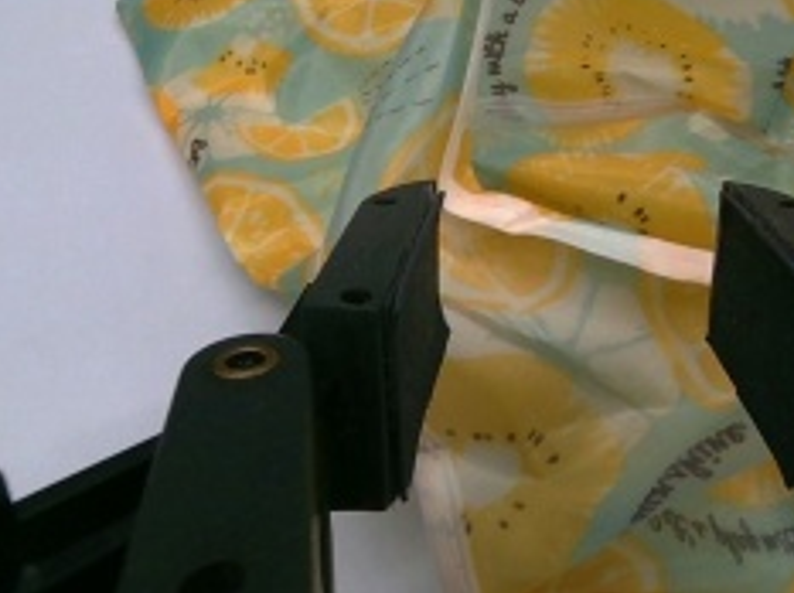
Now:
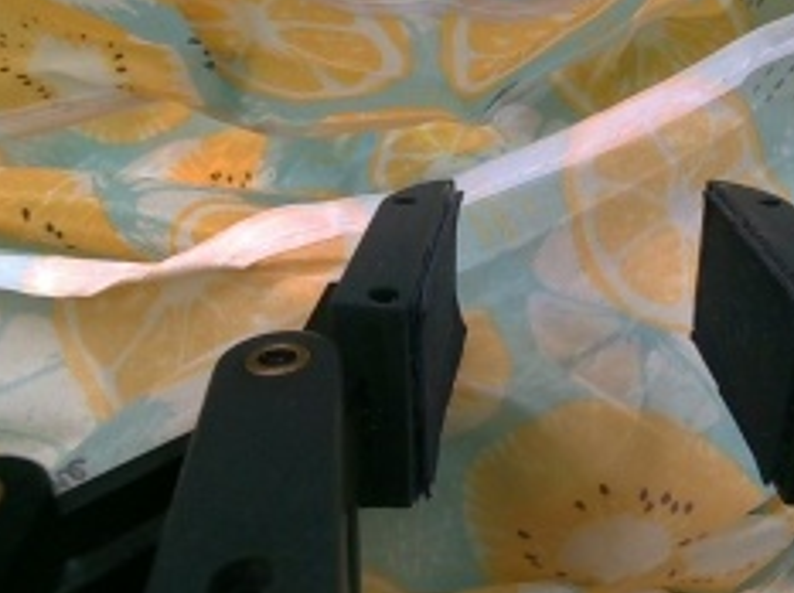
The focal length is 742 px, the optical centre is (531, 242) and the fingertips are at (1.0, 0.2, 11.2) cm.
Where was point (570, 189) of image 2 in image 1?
out of view
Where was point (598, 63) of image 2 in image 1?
out of view
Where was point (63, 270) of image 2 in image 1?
[665, 252]
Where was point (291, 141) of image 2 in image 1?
[791, 167]
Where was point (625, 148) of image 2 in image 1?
out of view
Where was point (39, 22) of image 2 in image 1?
[631, 28]
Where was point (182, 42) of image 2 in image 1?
[771, 60]
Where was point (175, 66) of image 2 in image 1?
[740, 81]
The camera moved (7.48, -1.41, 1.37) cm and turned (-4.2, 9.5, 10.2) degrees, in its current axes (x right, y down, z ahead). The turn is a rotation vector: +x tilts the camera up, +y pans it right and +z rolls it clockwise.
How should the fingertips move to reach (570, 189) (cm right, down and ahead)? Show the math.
Same point in image 1: out of view, so can't triangulate
Depth by eye ≈ 12.5 cm
Right of the camera = (x - centre x) * depth / focal length = (570 - 531) * 12.5 / 742 = 0.7 cm
Down from the camera = (y - centre y) * depth / focal length = (189 - 242) * 12.5 / 742 = -0.9 cm
From the fingertips = (right, down, depth) - fingertips = (0.7, -0.9, 12.5) - (1.0, 0.2, 11.2) = (-0.3, -1.1, 1.3) cm
Is that point where the fingertips would close? no
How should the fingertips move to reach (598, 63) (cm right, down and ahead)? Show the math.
Same point in image 1: out of view, so can't triangulate
Depth by eye ≈ 15.6 cm
Right of the camera = (x - centre x) * depth / focal length = (598 - 531) * 15.6 / 742 = 1.4 cm
Down from the camera = (y - centre y) * depth / focal length = (63 - 242) * 15.6 / 742 = -3.8 cm
From the fingertips = (right, down, depth) - fingertips = (1.4, -3.8, 15.6) - (1.0, 0.2, 11.2) = (0.4, -4.0, 4.4) cm
Is that point where the fingertips would close? no
